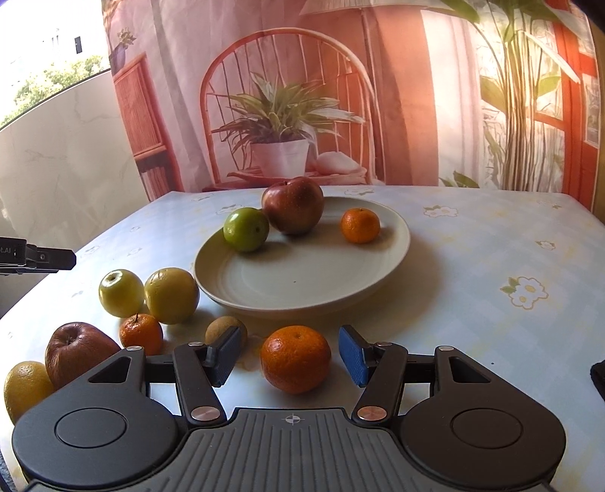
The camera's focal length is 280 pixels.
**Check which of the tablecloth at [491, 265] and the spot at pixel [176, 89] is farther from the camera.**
the spot at pixel [176, 89]

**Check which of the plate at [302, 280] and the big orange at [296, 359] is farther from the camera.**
the plate

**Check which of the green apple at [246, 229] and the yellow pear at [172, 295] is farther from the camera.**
the green apple

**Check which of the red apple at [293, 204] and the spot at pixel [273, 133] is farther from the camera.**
the spot at pixel [273, 133]

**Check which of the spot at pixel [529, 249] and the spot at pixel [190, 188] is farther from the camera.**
the spot at pixel [190, 188]

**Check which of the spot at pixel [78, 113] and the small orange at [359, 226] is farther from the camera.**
the spot at pixel [78, 113]

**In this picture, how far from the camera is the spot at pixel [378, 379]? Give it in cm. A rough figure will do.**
7 cm

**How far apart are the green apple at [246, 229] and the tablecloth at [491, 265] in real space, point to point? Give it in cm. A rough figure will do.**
24 cm

